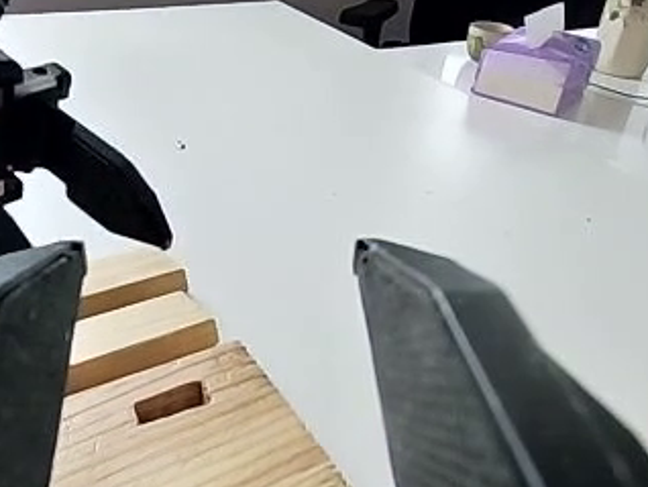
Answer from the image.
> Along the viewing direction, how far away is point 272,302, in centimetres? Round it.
~37 centimetres
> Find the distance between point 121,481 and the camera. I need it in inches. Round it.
~9 inches
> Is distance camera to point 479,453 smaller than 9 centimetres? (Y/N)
Y
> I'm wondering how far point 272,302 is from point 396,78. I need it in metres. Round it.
~0.44 metres
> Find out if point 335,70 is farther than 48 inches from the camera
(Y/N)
N
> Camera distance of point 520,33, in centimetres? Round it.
~72 centimetres
